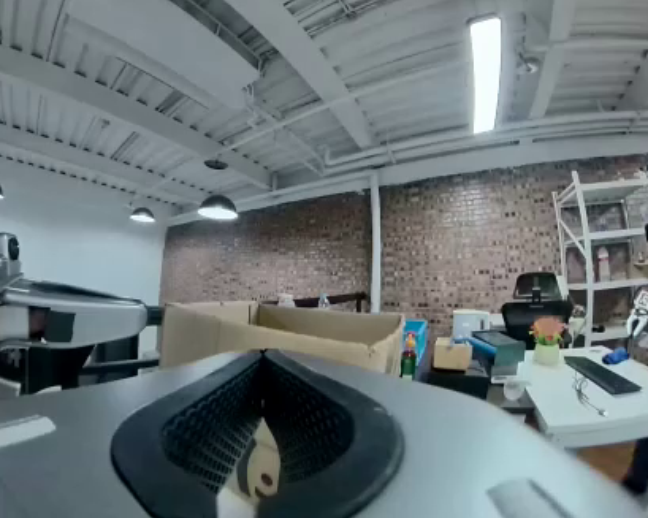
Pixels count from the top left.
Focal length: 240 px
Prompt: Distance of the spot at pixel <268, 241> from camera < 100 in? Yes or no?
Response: No

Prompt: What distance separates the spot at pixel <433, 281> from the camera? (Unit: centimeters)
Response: About 281.4 cm

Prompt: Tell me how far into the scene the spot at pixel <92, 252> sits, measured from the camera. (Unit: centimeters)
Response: About 371.9 cm

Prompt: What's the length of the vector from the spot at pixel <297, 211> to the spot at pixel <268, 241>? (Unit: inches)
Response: About 28.3 in

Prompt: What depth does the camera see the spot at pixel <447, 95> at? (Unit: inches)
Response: About 84.9 in

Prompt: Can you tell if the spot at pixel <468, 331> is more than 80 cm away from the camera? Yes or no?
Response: Yes

